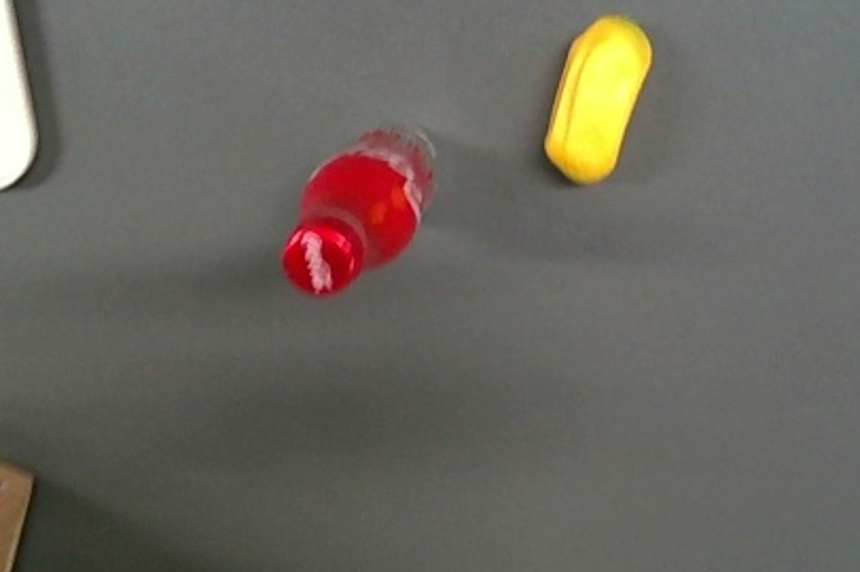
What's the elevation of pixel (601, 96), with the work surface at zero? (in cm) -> It's 4.5 cm up.
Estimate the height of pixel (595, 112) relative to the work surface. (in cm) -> Its height is 4.5 cm.
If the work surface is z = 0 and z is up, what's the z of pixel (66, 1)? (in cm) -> It's 0.0 cm up.
